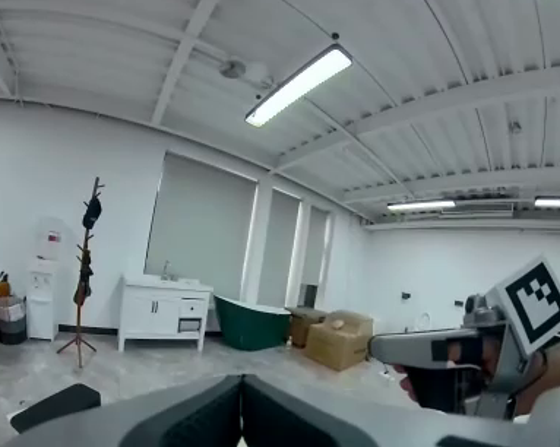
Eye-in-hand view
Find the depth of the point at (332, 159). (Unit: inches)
Looks like 132.3 in.
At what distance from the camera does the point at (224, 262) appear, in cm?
It's about 310.0 cm away.
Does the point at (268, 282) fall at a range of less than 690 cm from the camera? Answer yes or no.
Yes
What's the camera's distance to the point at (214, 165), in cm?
312.4 cm or so.
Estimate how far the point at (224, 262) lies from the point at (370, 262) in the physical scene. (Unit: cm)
The distance is about 367.3 cm.
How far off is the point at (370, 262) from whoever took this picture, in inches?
It's about 204.7 in away.
